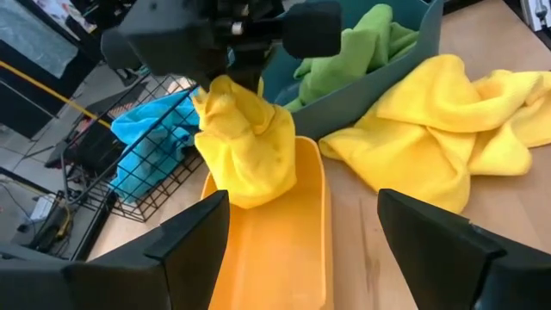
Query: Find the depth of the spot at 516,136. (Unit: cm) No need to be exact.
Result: 26
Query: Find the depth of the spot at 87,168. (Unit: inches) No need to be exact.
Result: 99
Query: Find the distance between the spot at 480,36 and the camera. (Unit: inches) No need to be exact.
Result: 15
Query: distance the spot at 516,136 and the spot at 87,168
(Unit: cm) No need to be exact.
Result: 300
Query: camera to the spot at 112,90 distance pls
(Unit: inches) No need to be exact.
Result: 164
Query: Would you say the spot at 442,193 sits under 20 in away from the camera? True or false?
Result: True
